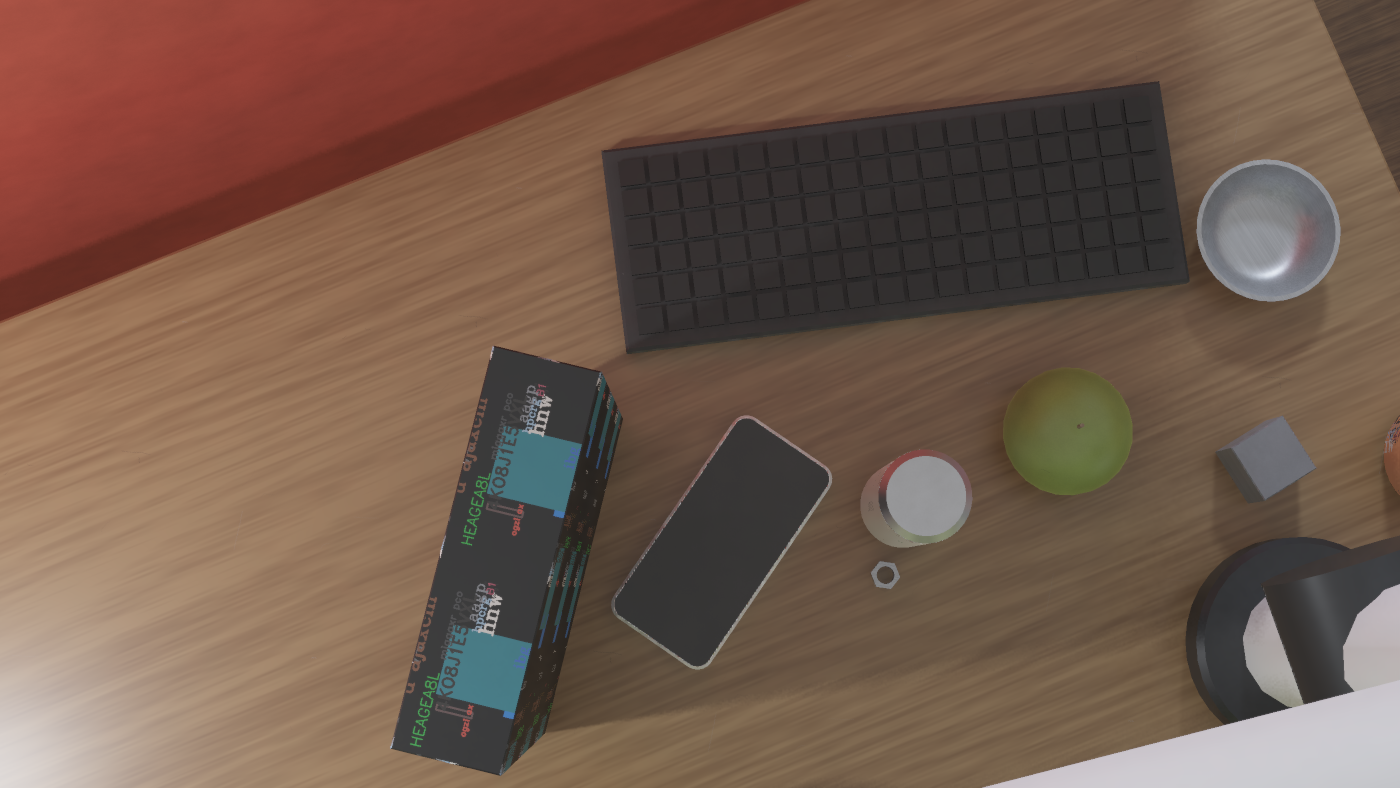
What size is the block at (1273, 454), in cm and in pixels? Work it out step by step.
Real size ≈ 4.6 cm
Endpoints: (1233, 480), (1297, 440)
Apparent size = √((1297 − 1233)² + (480 − 440)²) = 75 px
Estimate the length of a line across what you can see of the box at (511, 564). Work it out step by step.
Real size ≈ 20.1 cm
Endpoints: (461, 765), (562, 362)
Apparent size = √((562 − 461)² + (765 − 362)²) = 415 px
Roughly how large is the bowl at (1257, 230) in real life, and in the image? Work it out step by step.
Real size ≈ 8.7 cm
Endpoints: (1197, 230), (1339, 230)
Apparent size = 1339 − 1197 = 142 px
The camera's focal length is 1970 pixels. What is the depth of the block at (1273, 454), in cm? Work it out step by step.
Depth = focal length × real size / apparent size = 1970 × 4.6 / 75 = 120.8 cm
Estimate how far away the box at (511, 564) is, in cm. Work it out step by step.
Depth = focal length × real size / apparent size = 1970 × 20.1 / 415 = 95.4 cm
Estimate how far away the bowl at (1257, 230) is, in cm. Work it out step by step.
Depth = focal length × real size / apparent size = 1970 × 8.7 / 142 = 120.7 cm
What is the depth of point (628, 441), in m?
1.245
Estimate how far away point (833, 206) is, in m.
1.246
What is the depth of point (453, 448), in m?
1.245
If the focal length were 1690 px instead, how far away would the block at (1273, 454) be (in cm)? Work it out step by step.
Depth = focal length × real size / apparent size = 1690 × 4.6 / 75 = 103.7 cm
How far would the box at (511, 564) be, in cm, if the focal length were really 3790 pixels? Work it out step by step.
Depth = focal length × real size / apparent size = 3790 × 20.1 / 415 = 183.6 cm
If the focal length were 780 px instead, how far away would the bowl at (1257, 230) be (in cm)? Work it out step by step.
Depth = focal length × real size / apparent size = 780 × 8.7 / 142 = 47.8 cm
